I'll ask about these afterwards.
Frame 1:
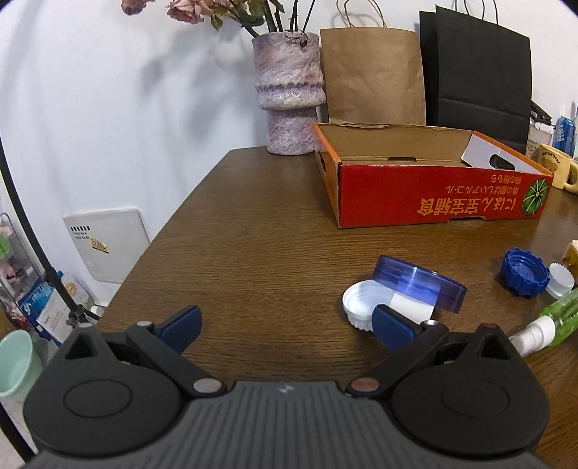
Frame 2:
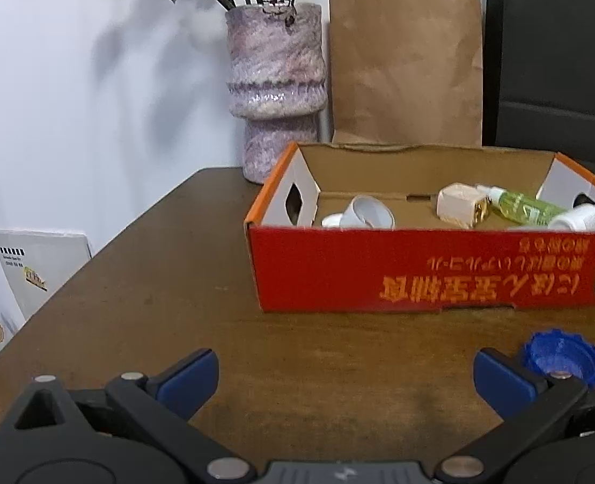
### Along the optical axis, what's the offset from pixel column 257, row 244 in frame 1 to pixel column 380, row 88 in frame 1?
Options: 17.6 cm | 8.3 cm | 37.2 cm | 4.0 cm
17.6 cm

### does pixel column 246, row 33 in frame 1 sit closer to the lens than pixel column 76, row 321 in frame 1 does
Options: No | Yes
Yes

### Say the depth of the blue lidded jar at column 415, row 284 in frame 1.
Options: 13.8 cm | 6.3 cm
13.8 cm

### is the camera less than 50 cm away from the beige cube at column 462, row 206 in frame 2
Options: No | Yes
Yes

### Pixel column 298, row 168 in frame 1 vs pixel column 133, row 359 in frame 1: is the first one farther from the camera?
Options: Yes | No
Yes

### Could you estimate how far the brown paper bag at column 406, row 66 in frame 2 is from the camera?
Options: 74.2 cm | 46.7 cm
46.7 cm

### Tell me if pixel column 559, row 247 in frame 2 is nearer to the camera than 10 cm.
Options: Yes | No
No

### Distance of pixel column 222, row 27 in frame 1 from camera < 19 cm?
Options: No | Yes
No

